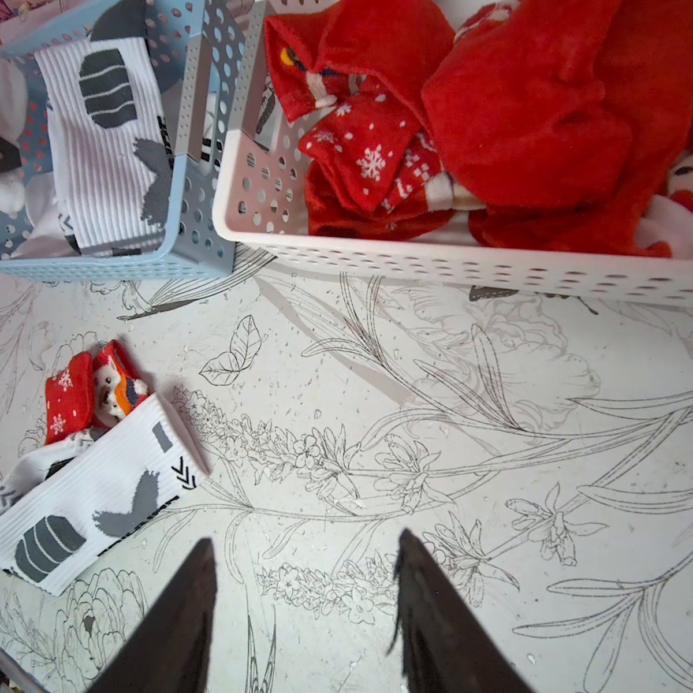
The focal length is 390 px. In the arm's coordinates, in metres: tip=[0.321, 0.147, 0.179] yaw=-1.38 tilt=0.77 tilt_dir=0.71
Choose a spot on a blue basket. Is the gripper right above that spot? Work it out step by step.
Blue basket: pixel (194, 34)
Where the gripper would land: (424, 475)
Gap right in the image ≈ -0.119 m
Gap up in the image ≈ 0.268 m
Image right, in the arm's axes = (cos(yaw), sin(yaw)) = (cos(-1.38), sin(-1.38)) = (0.190, -0.982)
Image up, in the arm's axes = (-sin(yaw), cos(yaw)) = (0.982, 0.190)
Move = gap right · image right + gap up · image up = -0.119 · (0.190, -0.982) + 0.268 · (0.982, 0.190) = (0.241, 0.168) m
New position = tip + move = (0.321, 0.147) + (0.241, 0.168) = (0.562, 0.315) m
Length of the move = √(0.241² + 0.168²) = 0.294 m
Lined up (within 0.02 m)? 0.294 ≥ 0.02, so no
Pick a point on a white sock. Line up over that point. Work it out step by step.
White sock: pixel (90, 506)
Where the gripper would land: (424, 475)
Gap right in the image ≈ -0.269 m
Gap up in the image ≈ -0.036 m
Image right, in the arm's axes = (cos(yaw), sin(yaw)) = (cos(-1.38), sin(-1.38)) = (0.190, -0.982)
Image up, in the arm's axes = (-sin(yaw), cos(yaw)) = (0.982, 0.190)
Move = gap right · image right + gap up · image up = -0.269 · (0.190, -0.982) + (-0.036) · (0.982, 0.190) = (-0.086, 0.257) m
New position = tip + move = (0.321, 0.147) + (-0.086, 0.257) = (0.235, 0.404) m
Length of the move = √((-0.086)² + 0.257²) = 0.271 m
Lined up before moving (within 0.02 m)? 0.271 ≥ 0.02, so no
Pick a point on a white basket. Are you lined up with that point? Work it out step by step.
White basket: pixel (259, 215)
Where the gripper would land: (424, 475)
Gap right in the image ≈ -0.088 m
Gap up in the image ≈ 0.157 m
Image right, in the arm's axes = (cos(yaw), sin(yaw)) = (cos(-1.38), sin(-1.38)) = (0.190, -0.982)
Image up, in the arm's axes = (-sin(yaw), cos(yaw)) = (0.982, 0.190)
Move = gap right · image right + gap up · image up = -0.088 · (0.190, -0.982) + 0.157 · (0.982, 0.190) = (0.137, 0.116) m
New position = tip + move = (0.321, 0.147) + (0.137, 0.116) = (0.458, 0.263) m
Length of the move = √(0.137² + 0.116²) = 0.180 m
Lined up (within 0.02 m)? 0.180 ≥ 0.02, so no
